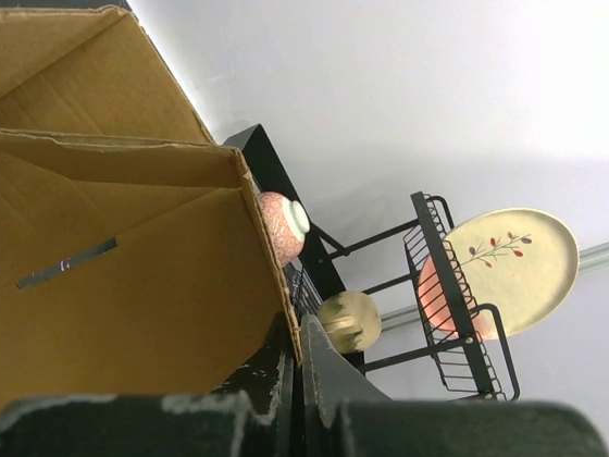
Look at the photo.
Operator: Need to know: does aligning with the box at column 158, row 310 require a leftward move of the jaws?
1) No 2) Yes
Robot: 2
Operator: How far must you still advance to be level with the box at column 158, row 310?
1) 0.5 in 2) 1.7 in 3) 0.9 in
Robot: 3
